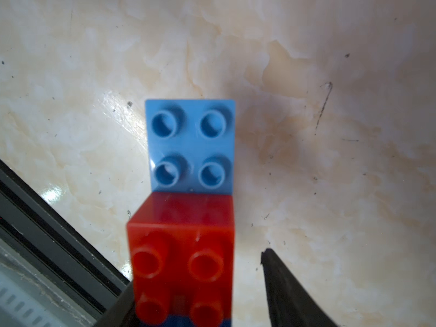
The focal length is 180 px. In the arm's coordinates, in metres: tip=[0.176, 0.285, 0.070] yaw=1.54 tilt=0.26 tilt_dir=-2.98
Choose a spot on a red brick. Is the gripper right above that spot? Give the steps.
Red brick: pixel (182, 232)
Where the gripper would land: (219, 207)
Gap right in the picture ~ -0.009 m
Gap up in the picture ~ 0.039 m (measured in the arm's xy plane; from this camera angle, the point appears below the landing spot)
Picture right, in the arm's axes = (cos(yaw), sin(yaw)) = (cos(1.54), sin(1.54)) = (0.031, 1.000)
Picture up, in the arm's axes = (-sin(yaw), cos(yaw)) = (-1.000, 0.031)
Move = gap right * picture right + gap up * picture up = -0.009 * (0.031, 1.000) + 0.039 * (-1.000, 0.031) = (-0.039, -0.008) m
Target = tip + move = (0.176, 0.285) + (-0.039, -0.008) = (0.137, 0.277) m
Distance to move = sqrt((-0.039)**2 + (-0.008)**2) = 0.040 m
Lined up (within 0.02 m)? 0.040 >= 0.02, so no
